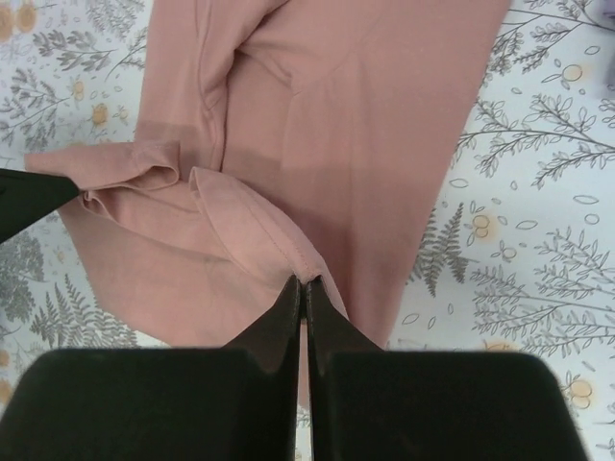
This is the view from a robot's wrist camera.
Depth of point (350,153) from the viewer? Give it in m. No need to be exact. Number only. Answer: 0.25
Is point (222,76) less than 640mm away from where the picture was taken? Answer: Yes.
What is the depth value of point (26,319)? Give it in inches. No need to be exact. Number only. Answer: 16
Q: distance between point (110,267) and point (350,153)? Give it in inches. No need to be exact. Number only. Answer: 8
